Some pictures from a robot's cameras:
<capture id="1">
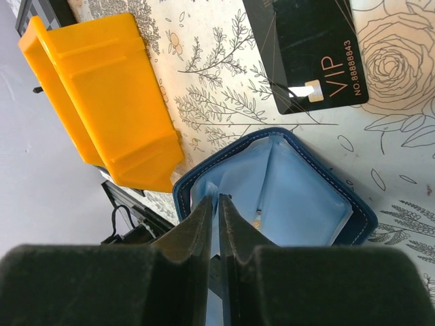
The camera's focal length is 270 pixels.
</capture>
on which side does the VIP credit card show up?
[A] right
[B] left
A

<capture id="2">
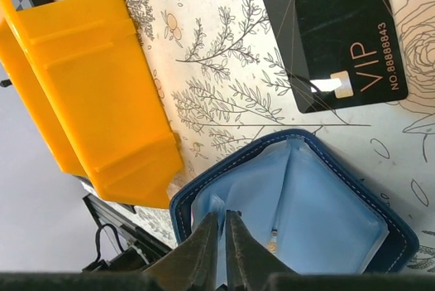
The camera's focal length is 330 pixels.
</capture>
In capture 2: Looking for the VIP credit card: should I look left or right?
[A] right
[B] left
A

